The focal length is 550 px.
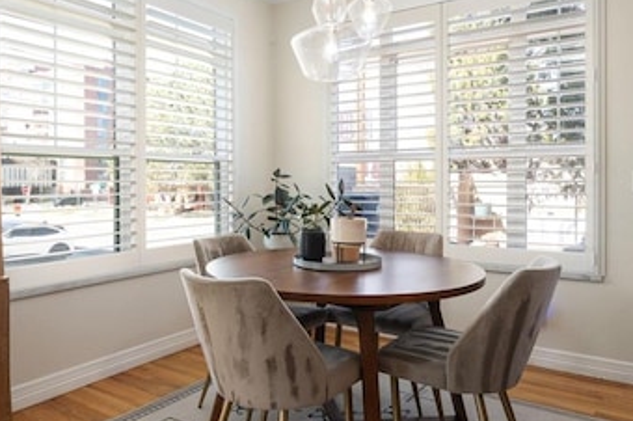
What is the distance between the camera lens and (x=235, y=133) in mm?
4119

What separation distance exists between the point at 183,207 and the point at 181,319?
29.7 inches

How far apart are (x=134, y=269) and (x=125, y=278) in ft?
0.27

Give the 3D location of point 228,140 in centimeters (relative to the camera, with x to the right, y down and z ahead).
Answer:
(-68, -53, 408)

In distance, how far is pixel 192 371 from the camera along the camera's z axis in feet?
11.0

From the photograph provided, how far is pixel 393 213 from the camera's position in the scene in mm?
4014

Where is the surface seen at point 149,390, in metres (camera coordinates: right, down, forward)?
(-0.92, 0.97, 3.04)

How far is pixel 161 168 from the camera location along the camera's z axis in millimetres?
3513

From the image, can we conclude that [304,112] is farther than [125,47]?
Yes

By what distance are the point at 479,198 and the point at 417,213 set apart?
443 millimetres

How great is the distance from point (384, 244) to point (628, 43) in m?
1.77

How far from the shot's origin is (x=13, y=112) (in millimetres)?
2606

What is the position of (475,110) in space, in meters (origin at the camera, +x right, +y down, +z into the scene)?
(1.02, -0.66, 3.60)

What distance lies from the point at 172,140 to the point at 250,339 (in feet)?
6.88

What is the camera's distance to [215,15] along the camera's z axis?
3.87 metres

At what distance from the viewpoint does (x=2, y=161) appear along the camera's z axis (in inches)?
102

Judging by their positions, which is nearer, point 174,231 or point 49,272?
point 49,272

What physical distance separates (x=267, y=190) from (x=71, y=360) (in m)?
2.00

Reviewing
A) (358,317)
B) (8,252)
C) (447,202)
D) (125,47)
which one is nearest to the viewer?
(358,317)

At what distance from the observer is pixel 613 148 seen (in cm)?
324

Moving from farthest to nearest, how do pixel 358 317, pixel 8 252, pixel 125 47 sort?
pixel 125 47 > pixel 8 252 > pixel 358 317

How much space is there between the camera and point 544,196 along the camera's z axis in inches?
136

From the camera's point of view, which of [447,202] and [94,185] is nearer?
[94,185]
